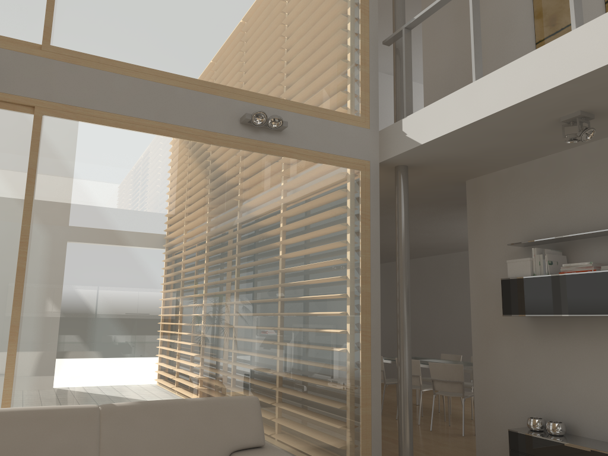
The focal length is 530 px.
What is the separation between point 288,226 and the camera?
423 cm

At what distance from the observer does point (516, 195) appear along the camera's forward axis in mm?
4724

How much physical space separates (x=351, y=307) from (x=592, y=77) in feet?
7.89

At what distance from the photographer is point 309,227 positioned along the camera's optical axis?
170 inches

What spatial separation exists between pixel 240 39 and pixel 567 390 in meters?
3.81

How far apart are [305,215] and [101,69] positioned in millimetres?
1861

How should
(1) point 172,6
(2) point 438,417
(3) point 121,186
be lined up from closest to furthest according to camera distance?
1. (3) point 121,186
2. (1) point 172,6
3. (2) point 438,417

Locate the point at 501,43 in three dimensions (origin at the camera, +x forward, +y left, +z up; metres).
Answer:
(5.06, -1.90, 1.78)

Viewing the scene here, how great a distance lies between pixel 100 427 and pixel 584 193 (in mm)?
3777

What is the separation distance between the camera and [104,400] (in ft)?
11.2

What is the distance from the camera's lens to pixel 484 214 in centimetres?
504

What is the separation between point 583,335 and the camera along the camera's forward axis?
159 inches

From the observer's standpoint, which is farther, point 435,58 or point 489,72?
point 435,58

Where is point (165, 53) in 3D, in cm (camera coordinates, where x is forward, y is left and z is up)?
(396, 104, 131)

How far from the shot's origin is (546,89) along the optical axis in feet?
10.6

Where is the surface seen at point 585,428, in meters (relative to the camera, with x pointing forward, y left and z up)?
(3.95, -2.11, -1.51)

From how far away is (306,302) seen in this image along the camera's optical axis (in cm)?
420

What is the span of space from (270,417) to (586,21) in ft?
13.2

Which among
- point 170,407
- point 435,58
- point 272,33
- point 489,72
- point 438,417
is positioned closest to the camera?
point 170,407

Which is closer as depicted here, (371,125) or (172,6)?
(172,6)

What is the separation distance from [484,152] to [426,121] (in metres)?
0.61

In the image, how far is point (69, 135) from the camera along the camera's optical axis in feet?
11.7

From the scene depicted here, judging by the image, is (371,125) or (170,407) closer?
(170,407)
